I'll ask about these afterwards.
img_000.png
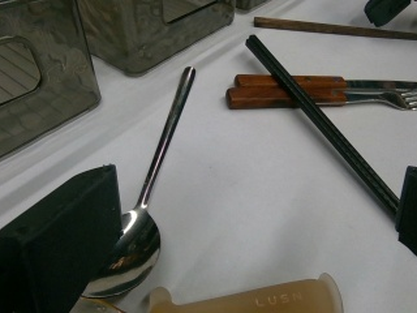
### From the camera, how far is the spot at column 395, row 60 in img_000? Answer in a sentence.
It's roughly 0.287 m from the lens.

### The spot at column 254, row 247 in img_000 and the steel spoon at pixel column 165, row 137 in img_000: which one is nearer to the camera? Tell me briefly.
The spot at column 254, row 247 in img_000.

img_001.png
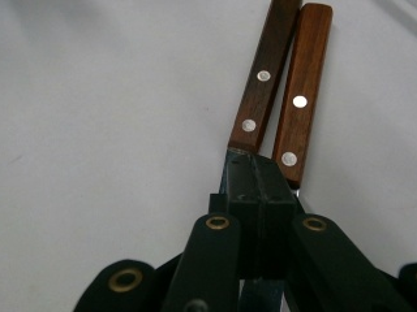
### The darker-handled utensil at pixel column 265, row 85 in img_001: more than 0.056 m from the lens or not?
yes

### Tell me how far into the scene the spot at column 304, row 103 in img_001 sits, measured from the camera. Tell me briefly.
0.118 m or so.

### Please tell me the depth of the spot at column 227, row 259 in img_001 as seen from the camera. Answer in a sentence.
I'd say 0.056 m.

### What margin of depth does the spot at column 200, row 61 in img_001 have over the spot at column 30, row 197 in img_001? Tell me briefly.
Looks like 0.022 m.

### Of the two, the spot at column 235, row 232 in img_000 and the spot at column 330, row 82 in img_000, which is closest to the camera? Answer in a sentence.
The spot at column 235, row 232 in img_000 is closest.

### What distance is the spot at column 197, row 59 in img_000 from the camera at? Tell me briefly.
0.255 m or so.

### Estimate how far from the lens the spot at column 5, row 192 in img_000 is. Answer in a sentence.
It's about 0.158 m away.

